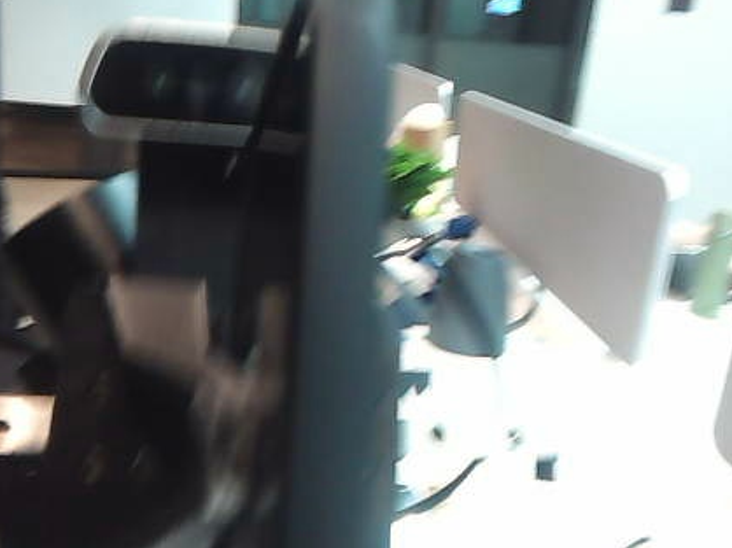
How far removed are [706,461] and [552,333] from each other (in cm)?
44.4

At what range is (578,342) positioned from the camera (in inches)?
56.97

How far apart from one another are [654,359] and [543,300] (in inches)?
11.99

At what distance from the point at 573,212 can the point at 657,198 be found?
0.288 metres

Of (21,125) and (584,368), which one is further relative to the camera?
(21,125)

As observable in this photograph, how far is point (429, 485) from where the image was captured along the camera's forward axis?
0.915 m

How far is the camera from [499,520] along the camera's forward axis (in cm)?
90.6

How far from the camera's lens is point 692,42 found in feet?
12.029

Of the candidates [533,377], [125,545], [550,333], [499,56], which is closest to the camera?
[125,545]

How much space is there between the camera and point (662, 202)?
122.1 cm

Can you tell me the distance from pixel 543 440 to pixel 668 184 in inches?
17.41

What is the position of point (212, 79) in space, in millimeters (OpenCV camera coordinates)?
(-37, -47, 192)

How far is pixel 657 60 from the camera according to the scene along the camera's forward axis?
371.1cm

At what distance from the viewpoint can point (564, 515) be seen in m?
0.925

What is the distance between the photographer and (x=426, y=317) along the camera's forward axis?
4.549 feet

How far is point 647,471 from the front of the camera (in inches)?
40.88

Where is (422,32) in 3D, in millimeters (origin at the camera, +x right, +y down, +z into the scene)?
(377, -1601, 5244)

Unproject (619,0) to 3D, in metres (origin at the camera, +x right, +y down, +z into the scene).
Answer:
(1.172, -1.267, 3.686)

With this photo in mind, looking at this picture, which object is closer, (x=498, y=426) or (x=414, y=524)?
(x=414, y=524)

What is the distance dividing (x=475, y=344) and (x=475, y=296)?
0.266 ft

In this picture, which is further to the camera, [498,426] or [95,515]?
[498,426]

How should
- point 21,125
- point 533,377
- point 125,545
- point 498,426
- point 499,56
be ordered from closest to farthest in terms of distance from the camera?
point 125,545, point 498,426, point 533,377, point 21,125, point 499,56

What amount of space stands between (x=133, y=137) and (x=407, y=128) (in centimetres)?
220.7
